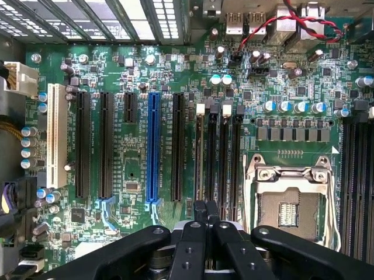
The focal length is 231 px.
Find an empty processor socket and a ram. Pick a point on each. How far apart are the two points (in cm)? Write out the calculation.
Empty processor socket: pixel (290, 205), depth ≈ 19.3 cm
Ram: pixel (200, 151), depth ≈ 19.4 cm
Difference in the image plane ≈ 8.8 cm
Depth difference = 19.4 − 19.3 = 0.1 cm
Straight-line distance = √(difference in the image plane² + depth difference²) = √(8.8² + 0.1²) = 8.8 cm
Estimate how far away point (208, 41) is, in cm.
19.5
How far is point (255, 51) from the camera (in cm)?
18.3
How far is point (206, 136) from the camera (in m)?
0.20
